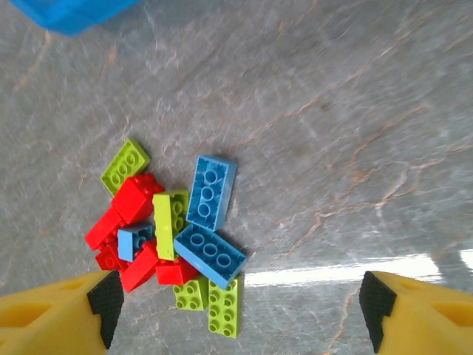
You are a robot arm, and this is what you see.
To start with the leftmost of the two items in the image, which should the arm pick up, the green brick at [130, 160] or the light-blue studded plastic brick at [219, 262]? Format: JSON
=> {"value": "the green brick"}
To narrow the gap between the green brick at [130, 160] and the light-blue studded plastic brick at [219, 262] by nudging only the light-blue studded plastic brick at [219, 262], which side of the light-blue studded plastic brick at [219, 262] do you touch, right or left, in the camera's view? Format: JSON
=> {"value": "right"}
Using the usual image convention with the origin at the top-left corner, which has a greater row index: the yellow-green brick at [224, 302] or the green brick at [130, 160]? Format: JSON
=> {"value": "the yellow-green brick"}
